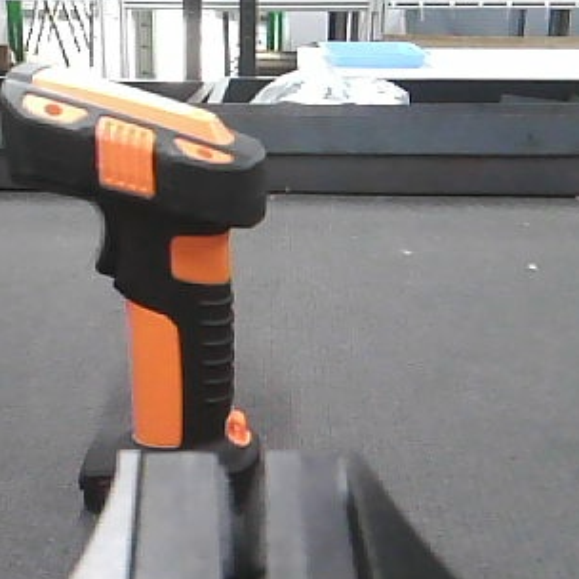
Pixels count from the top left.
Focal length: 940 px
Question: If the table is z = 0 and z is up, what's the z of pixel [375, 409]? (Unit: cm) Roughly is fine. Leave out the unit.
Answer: 0

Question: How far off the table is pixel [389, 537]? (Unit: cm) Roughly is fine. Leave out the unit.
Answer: 18

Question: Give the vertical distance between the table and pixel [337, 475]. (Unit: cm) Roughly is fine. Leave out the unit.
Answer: 18

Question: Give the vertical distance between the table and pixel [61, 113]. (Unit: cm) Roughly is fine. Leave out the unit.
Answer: 18

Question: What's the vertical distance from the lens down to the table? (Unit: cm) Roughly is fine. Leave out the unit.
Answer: 24

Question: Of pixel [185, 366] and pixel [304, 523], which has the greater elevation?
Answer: pixel [304, 523]

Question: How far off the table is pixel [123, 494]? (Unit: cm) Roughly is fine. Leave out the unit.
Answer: 18

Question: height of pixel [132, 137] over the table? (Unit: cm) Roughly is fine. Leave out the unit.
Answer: 17

